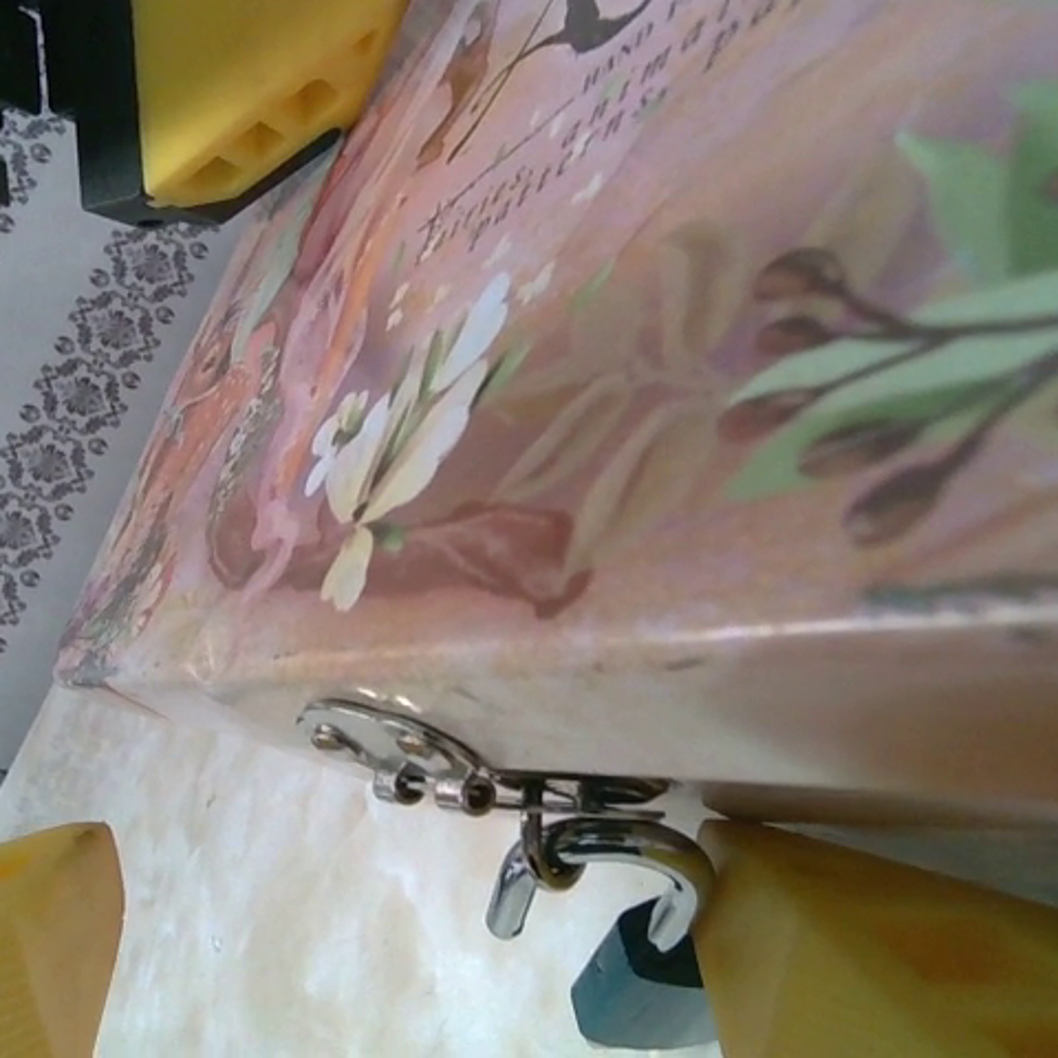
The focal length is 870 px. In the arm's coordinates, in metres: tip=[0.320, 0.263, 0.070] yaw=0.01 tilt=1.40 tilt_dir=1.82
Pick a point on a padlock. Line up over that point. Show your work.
Padlock: at (638, 992)
Where the gripper would land: (589, 929)
Offset right in the picture ≈ 0.003 m
Offset up in the picture ≈ -0.008 m
Picture right, in the arm's axes = (cos(yaw), sin(yaw)) = (cos(0.01), sin(0.01)) = (1.000, 0.010)
Picture up, in the arm's axes = (-sin(yaw), cos(yaw)) = (-0.010, 1.000)
Move = offset right · picture right + offset up · picture up = 0.003 · (1.000, 0.010) + (-0.008) · (-0.010, 1.000) = (0.003, -0.008) m
Goal = tip + move = (0.320, 0.263) + (0.003, -0.008) = (0.323, 0.255) m
Distance to move = √(0.003² + (-0.008)²) = 0.009 m
Lined up before the move (within 0.02 m)? 0.009 < 0.02, so yes
